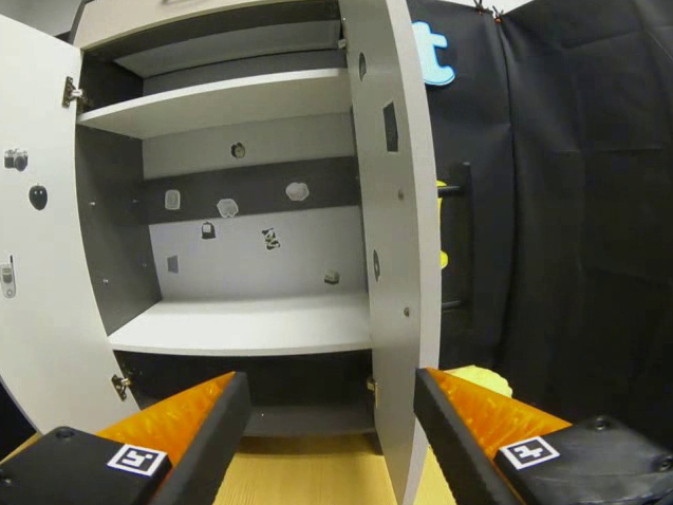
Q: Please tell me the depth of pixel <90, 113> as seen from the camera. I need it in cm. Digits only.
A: 43.3
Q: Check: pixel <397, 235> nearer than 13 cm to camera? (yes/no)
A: no
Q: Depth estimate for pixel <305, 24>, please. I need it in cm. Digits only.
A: 50.2
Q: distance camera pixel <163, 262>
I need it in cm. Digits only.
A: 75.0
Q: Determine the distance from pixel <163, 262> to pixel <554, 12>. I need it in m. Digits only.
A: 1.452
